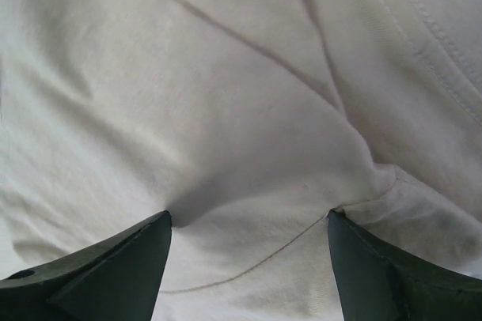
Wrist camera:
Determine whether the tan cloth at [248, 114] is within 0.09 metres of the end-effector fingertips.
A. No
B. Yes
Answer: B. Yes
